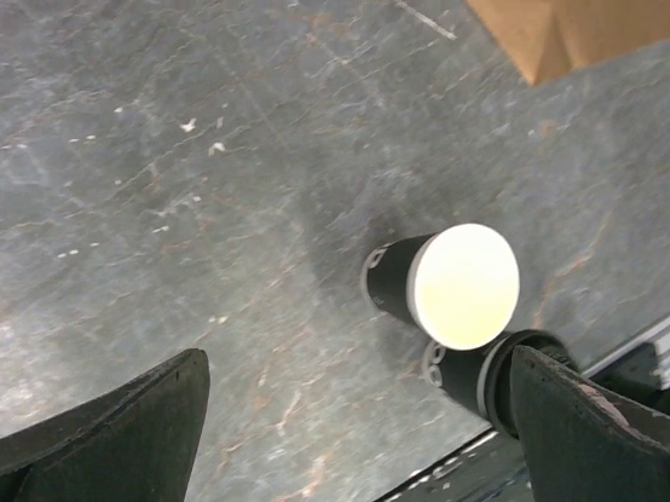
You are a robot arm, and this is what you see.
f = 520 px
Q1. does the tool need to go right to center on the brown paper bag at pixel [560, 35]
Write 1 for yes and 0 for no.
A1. 1

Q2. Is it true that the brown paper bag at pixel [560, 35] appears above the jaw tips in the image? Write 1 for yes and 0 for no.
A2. 1.

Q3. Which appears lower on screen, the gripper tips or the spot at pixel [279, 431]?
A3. The spot at pixel [279, 431].

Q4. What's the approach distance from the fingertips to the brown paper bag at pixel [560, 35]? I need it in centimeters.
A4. Roughly 38.9 centimetres.

